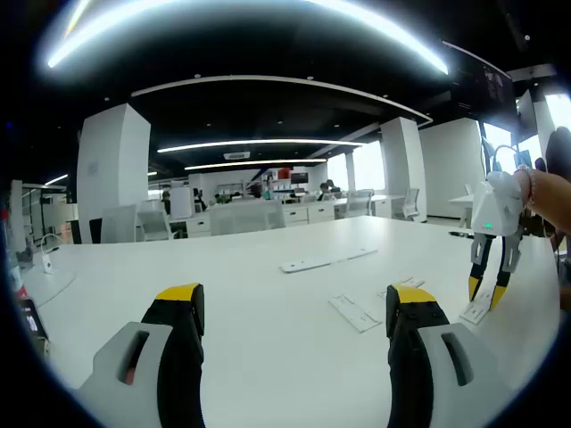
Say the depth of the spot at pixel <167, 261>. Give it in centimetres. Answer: 68.9 centimetres
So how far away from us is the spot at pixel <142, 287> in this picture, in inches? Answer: 16.0 inches
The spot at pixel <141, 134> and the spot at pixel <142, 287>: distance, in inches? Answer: 127.6 inches
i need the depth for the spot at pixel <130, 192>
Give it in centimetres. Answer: 196.6 centimetres
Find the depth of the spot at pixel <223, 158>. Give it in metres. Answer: 5.284 metres
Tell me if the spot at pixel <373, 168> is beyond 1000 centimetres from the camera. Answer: no
